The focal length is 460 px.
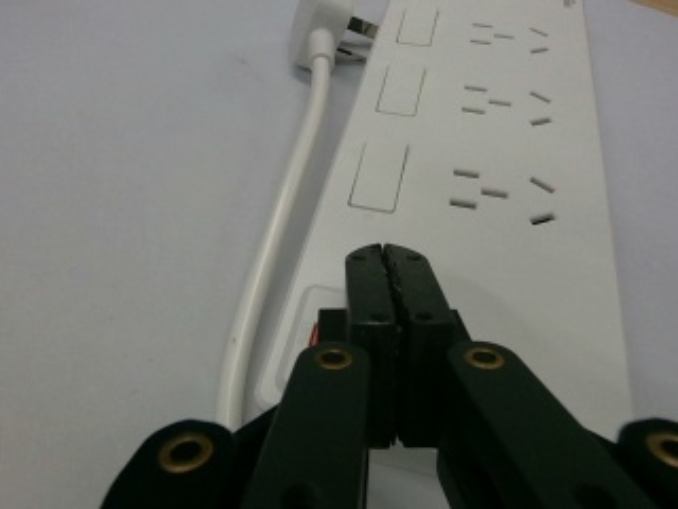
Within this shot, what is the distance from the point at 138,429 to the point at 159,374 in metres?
0.016

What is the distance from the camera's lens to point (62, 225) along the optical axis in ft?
0.539

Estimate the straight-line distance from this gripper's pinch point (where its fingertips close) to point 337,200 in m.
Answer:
0.035

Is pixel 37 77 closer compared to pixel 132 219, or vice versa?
pixel 132 219

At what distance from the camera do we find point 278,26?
0.239 meters

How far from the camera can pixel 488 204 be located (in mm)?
136

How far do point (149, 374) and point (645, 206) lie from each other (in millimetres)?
178

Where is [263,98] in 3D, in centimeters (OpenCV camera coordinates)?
(-3.3, -6.9, 20.5)

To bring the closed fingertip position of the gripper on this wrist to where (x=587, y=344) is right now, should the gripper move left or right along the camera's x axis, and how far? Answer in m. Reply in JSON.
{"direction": "right", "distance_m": 0.051}

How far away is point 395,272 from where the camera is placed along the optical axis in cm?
9.1

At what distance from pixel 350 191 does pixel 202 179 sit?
6.8 cm

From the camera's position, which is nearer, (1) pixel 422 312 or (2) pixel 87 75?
(1) pixel 422 312

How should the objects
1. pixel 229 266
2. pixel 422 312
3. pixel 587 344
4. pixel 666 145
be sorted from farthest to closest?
pixel 666 145 → pixel 229 266 → pixel 587 344 → pixel 422 312

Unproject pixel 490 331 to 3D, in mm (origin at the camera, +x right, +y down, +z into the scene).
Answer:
(36, 18, 109)

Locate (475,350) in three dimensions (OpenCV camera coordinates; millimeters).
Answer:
(21, 15, 71)

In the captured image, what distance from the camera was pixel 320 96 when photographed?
17.2cm

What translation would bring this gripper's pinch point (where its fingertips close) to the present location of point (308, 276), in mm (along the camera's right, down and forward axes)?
(-18, -1, 10)

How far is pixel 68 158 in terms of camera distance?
0.184 m

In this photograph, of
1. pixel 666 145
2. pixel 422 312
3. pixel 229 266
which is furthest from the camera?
pixel 666 145

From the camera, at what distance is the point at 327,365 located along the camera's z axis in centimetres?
6.9

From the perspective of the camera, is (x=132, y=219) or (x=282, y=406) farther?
(x=132, y=219)

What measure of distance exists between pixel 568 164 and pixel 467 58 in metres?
0.062

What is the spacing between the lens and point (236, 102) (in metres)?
0.203

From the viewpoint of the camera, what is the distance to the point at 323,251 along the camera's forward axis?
127mm

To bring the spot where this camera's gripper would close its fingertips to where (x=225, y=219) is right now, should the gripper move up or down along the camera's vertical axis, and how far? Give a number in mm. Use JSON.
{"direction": "up", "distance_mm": 19}

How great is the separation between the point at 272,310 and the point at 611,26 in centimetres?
23.2

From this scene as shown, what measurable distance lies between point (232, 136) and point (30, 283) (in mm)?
90
